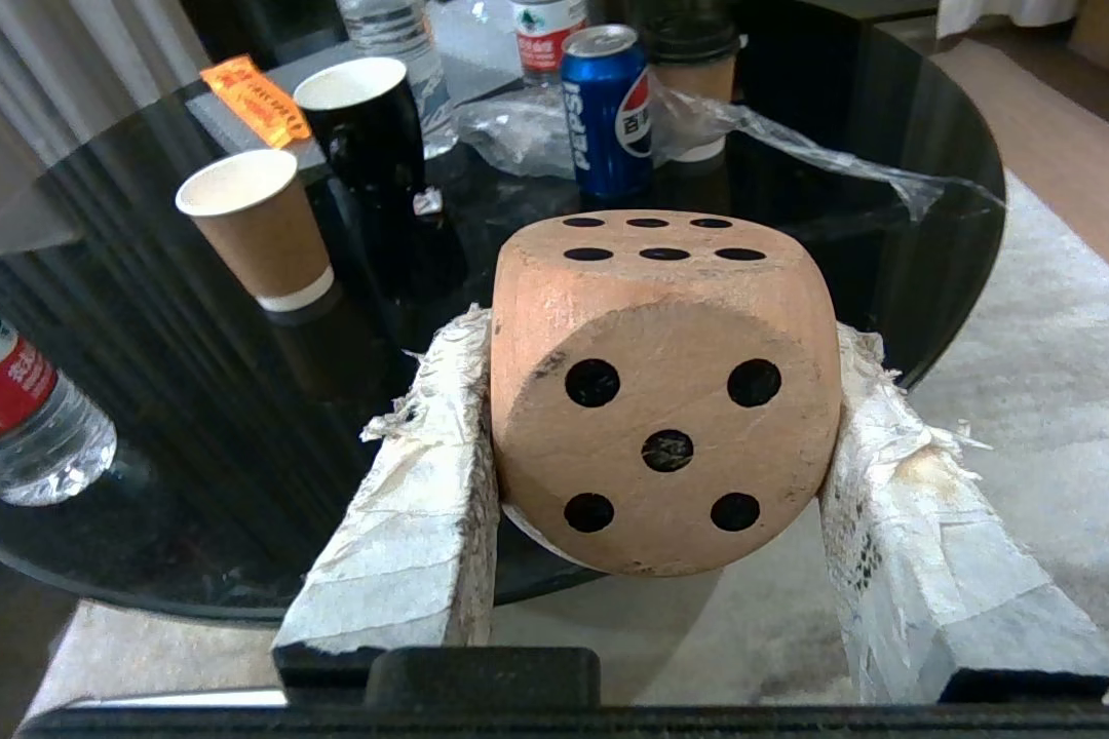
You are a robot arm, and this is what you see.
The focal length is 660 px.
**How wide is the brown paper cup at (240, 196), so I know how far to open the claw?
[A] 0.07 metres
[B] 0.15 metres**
A

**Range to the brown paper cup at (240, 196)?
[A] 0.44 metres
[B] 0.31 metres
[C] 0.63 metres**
A

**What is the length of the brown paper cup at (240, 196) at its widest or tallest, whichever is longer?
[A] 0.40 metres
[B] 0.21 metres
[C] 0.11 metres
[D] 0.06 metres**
C

